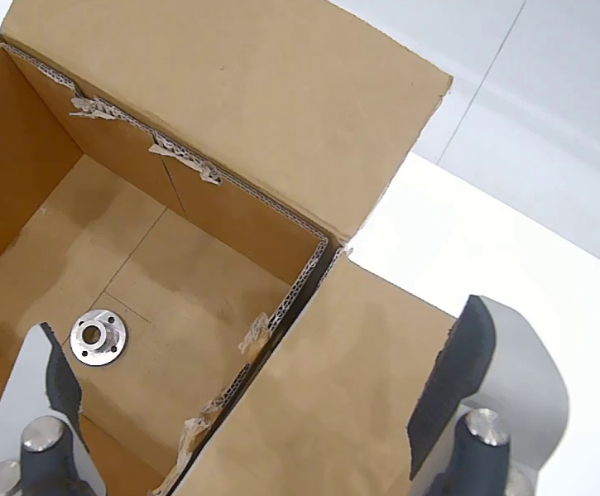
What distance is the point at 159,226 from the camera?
430 millimetres

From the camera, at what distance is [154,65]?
282 millimetres

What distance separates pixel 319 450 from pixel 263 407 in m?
0.040

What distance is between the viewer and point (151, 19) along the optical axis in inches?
11.22

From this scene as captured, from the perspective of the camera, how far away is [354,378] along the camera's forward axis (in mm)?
232

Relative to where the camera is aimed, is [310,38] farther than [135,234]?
No

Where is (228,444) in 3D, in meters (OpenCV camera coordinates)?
(-0.042, 0.119, 0.223)

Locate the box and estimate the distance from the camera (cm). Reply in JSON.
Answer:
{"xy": [214, 52], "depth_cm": 27.9}

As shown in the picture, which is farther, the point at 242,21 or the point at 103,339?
the point at 103,339

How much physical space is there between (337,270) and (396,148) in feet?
0.284

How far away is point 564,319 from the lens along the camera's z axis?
1.413 ft

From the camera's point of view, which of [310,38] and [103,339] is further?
[103,339]

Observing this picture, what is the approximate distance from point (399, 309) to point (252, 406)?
0.106 m

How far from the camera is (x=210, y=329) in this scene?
39.9 centimetres

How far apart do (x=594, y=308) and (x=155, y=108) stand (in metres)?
0.475

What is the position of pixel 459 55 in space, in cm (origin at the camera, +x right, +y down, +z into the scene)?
(49.9, -58.7, 132.2)

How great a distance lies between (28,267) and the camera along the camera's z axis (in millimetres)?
403

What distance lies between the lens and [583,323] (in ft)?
1.413
